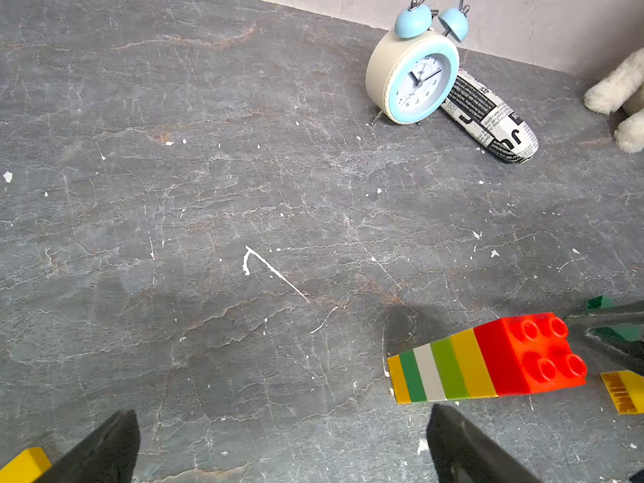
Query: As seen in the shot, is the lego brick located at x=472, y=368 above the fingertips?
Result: Yes.
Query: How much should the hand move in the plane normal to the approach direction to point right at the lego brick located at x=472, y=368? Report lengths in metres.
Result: 0.100 m right, 0.033 m down.
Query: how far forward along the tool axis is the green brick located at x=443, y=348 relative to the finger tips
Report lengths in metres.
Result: About 0.076 m.
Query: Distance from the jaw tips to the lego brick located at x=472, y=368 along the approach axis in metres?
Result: About 0.056 m.
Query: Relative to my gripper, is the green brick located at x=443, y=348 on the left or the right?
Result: Right.
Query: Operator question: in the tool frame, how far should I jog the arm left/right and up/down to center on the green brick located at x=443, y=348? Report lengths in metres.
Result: 0.095 m right, 0.038 m down.
